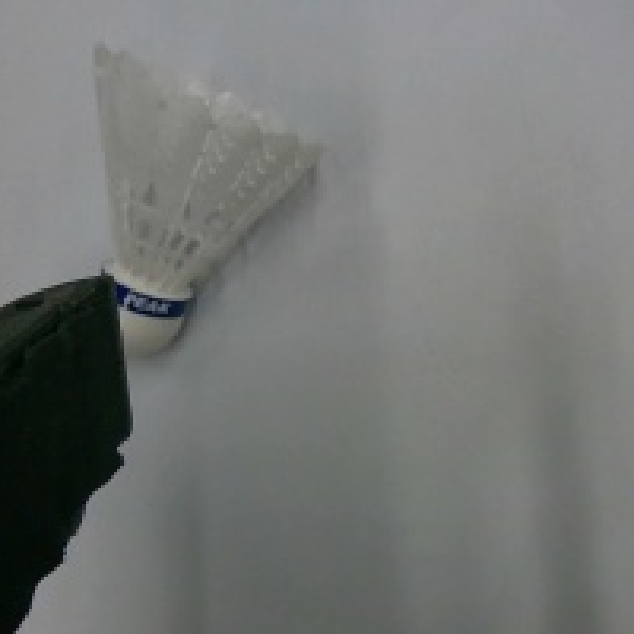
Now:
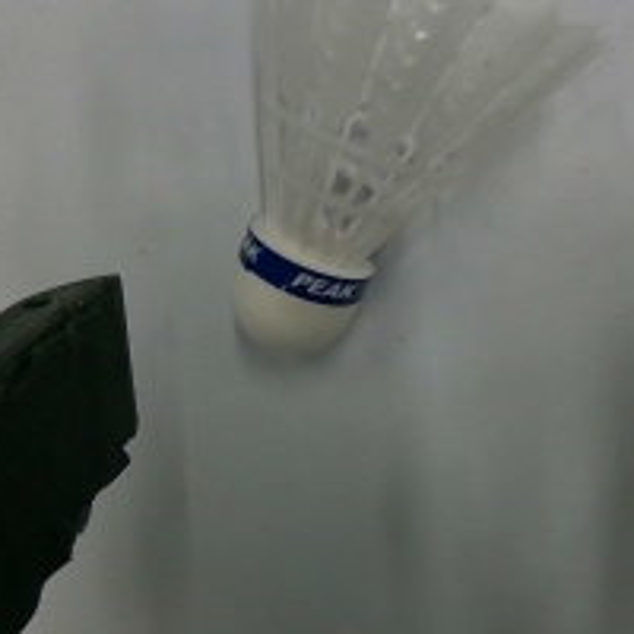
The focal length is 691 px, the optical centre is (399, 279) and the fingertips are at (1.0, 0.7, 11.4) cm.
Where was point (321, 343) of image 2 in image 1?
[157, 347]
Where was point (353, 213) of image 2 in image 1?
[183, 259]
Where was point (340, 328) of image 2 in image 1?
[171, 335]
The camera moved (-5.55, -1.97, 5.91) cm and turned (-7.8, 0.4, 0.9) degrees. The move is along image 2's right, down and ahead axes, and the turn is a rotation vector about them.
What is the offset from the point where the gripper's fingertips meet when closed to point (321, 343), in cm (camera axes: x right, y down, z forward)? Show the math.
Match in image 1: (157, 347)
Lens distortion: small
With the camera's turn undone = (157, 347) rotated by (7.8, -0.4, -0.9) degrees = (153, 257)
Shift in x = 153 - 321 = -168 px
Pixels from centre = 153 - 399 = -246 px
Depth = (focal length * move right - pixels from centre * move ahead) / shift = (691 * (-5.55) - (-246) * 5.91) / (-168) = (-3835.05 - (-1453.86)) / (-168) = -2381.19 / (-168) = 14.2 cm
Right of the camera = (x - centre x) * depth / focal length = (321 - 399) * 14.2 / 691 = -1.6 cm
Down from the camera = (y - centre y) * depth / focal length = (343 - 279) * 14.2 / 691 = 1.3 cm
Offset = (right, down, depth) - fingertips = (-1.6, 1.3, 14.2) - (1.0, 0.7, 11.4) = (-2.6, 0.6, 2.8) cm
Would the fingertips close on that exact spot? no
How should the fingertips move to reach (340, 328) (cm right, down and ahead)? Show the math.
Match in image 1: (171, 335)
Lens distortion: small
With the camera's turn undone = (171, 335) rotated by (7.8, -0.4, -0.9) degrees = (166, 244)
Shift in x = 166 - 340 = -174 px
Pixels from centre = 166 - 399 = -233 px
Depth = (focal length * move right - pixels from centre * move ahead) / shift = (691 * (-5.55) - (-233) * 5.91) / (-174) = (-3835.05 - (-1377.03)) / (-174) = -2458.02 / (-174) = 14.1 cm
Right of the camera = (x - centre x) * depth / focal length = (340 - 399) * 14.1 / 691 = -1.2 cm
Down from the camera = (y - centre y) * depth / focal length = (328 - 279) * 14.1 / 691 = 1.0 cm
Offset = (right, down, depth) - fingertips = (-1.2, 1.0, 14.1) - (1.0, 0.7, 11.4) = (-2.2, 0.3, 2.7) cm
Would the fingertips close on that exact spot? no
